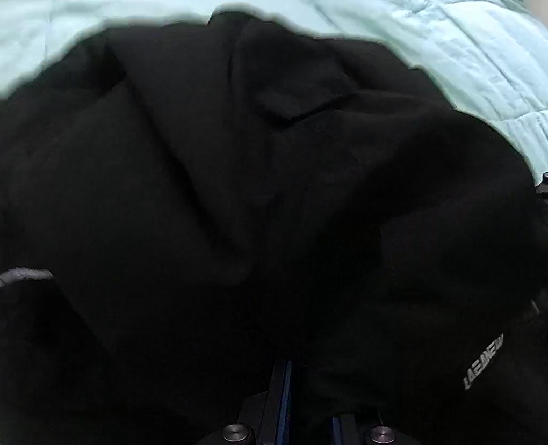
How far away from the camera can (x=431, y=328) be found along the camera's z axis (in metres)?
0.091

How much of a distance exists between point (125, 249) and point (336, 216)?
0.216ft

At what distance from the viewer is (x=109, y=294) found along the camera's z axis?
95mm

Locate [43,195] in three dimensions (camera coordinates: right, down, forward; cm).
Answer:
(-8.4, -1.4, 10.1)

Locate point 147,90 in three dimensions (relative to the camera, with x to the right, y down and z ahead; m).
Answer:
(-0.048, -0.052, 0.114)

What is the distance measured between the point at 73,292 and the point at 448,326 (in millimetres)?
123

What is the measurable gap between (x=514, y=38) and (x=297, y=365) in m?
0.801

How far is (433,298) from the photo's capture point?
0.091 metres

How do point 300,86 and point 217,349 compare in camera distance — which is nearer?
point 217,349

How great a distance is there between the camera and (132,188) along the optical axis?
4.02 inches

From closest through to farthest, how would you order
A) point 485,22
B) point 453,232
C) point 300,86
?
point 453,232
point 300,86
point 485,22

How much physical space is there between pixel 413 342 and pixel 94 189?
11.4 cm

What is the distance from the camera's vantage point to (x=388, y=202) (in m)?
0.102

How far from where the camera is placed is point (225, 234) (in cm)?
10.2

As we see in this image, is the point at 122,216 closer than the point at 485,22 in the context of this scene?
Yes

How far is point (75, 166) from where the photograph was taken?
0.104 meters

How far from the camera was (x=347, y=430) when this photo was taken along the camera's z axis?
0.075 m
